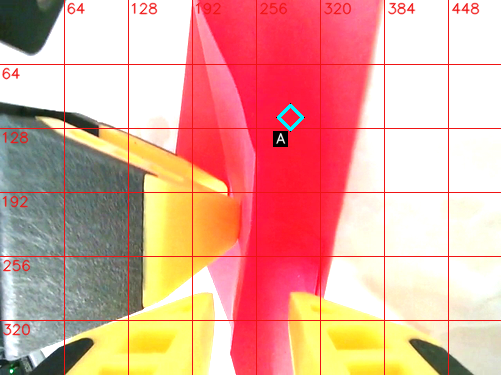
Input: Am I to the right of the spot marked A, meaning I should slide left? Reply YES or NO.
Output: NO
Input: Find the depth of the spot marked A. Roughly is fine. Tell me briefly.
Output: 11 centimeters.
